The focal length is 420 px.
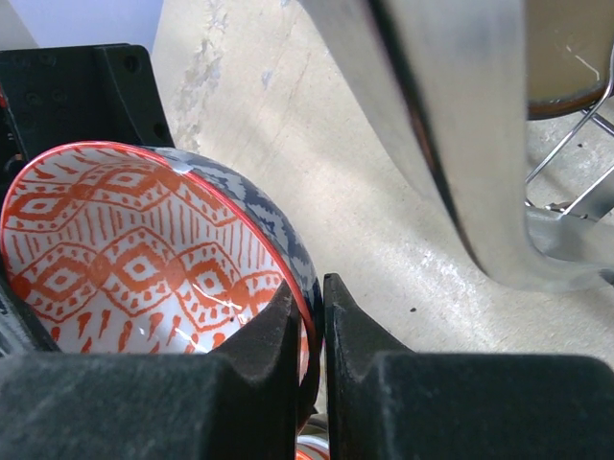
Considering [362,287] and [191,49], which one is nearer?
[362,287]

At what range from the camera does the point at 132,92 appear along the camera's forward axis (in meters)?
0.20

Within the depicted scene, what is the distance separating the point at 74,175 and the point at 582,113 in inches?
8.19

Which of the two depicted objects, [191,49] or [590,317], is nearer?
[590,317]

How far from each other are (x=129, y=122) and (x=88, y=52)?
35 millimetres

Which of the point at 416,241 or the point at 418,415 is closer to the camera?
the point at 418,415

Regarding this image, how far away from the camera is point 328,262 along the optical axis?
0.31m

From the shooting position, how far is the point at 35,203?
149mm

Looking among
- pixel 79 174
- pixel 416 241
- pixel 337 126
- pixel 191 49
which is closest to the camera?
pixel 79 174

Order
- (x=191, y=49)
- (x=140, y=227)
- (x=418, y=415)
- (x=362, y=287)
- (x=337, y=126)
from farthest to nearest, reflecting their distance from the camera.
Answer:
1. (x=191, y=49)
2. (x=337, y=126)
3. (x=362, y=287)
4. (x=140, y=227)
5. (x=418, y=415)

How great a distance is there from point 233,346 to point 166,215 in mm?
96

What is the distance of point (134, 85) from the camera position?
0.651 ft

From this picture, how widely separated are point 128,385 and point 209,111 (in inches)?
18.60

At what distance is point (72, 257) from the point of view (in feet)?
0.54

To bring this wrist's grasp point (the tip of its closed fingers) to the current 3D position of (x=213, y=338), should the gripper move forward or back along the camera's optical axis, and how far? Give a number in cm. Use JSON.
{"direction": "forward", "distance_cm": 2.3}

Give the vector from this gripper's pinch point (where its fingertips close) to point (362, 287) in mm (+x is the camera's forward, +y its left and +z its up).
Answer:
(131, -35, -21)

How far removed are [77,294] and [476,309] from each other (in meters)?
0.19

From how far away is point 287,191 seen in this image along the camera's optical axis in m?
0.35

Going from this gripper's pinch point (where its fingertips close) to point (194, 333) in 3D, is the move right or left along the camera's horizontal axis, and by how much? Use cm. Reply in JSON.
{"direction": "left", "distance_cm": 4.9}

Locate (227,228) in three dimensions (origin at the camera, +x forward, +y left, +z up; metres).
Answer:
(0.160, 0.030, 0.001)

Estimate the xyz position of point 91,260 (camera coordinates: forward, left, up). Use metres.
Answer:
(0.168, 0.086, -0.012)

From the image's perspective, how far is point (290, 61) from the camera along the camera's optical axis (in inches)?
13.97

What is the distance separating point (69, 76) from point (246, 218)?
133mm

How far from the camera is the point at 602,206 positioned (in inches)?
5.00

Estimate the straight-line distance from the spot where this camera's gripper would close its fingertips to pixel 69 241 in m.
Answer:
0.10

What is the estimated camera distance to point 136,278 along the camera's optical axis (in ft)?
0.57

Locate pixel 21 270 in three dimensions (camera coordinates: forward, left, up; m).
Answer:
(0.158, 0.107, -0.015)
